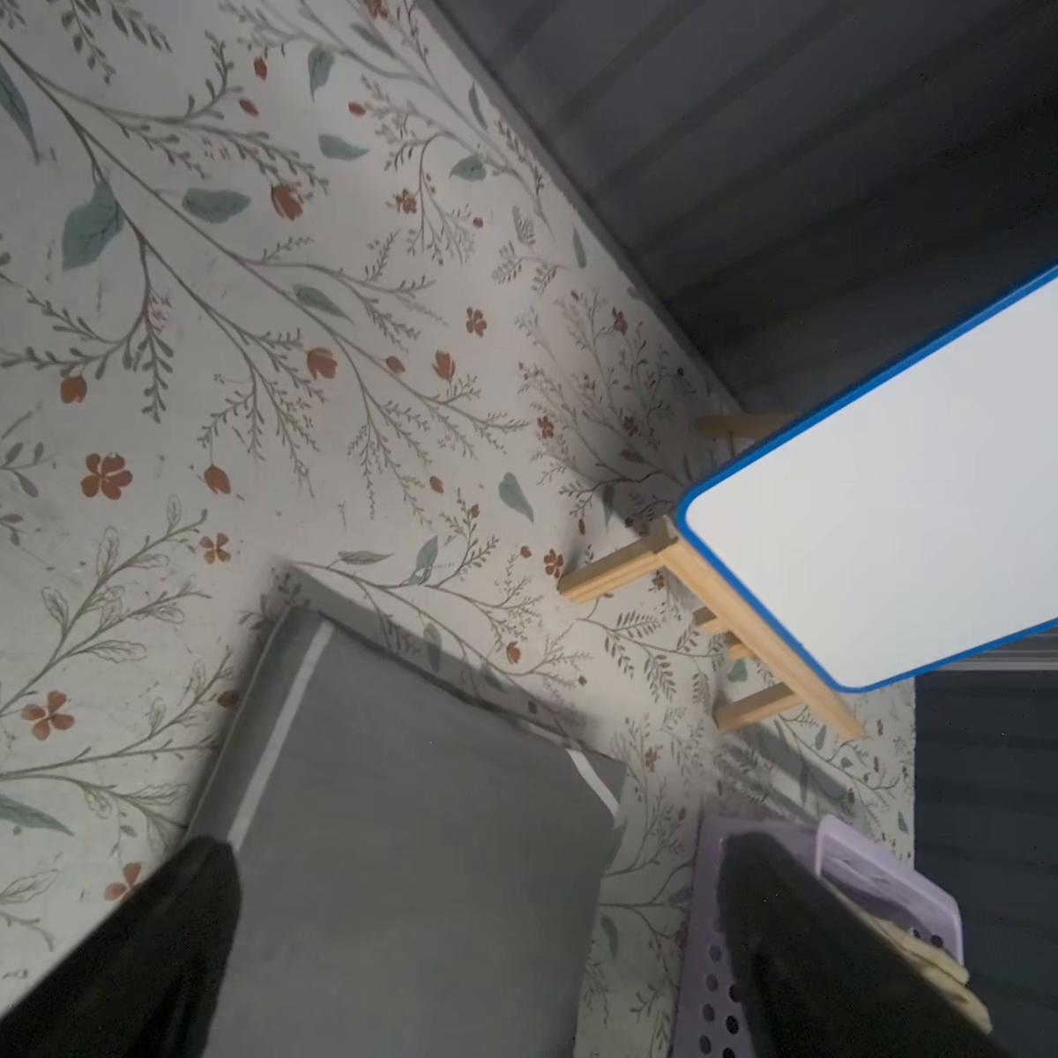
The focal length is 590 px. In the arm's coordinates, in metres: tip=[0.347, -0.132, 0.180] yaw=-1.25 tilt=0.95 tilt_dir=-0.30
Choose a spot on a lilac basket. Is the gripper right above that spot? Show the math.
Lilac basket: pixel (845, 857)
Where the gripper would land: (189, 766)
Error right in the image ≈ 0.388 m
Error up in the image ≈ -0.073 m
Image right, in the arm's axes = (cos(yaw), sin(yaw)) = (cos(-1.25), sin(-1.25)) = (0.315, -0.949)
Image up, in the arm's axes = (-sin(yaw), cos(yaw)) = (0.949, 0.315)
Move = error right · image right + error up · image up = 0.388 · (0.315, -0.949) + (-0.073) · (0.949, 0.315) = (0.053, -0.391) m
Target = tip + move = (0.347, -0.132) + (0.053, -0.391) = (0.400, -0.523) m
Distance to move = √(0.053² + (-0.391)²) = 0.395 m
Lined up (within 0.02 m)? 0.395 ≥ 0.02, so no
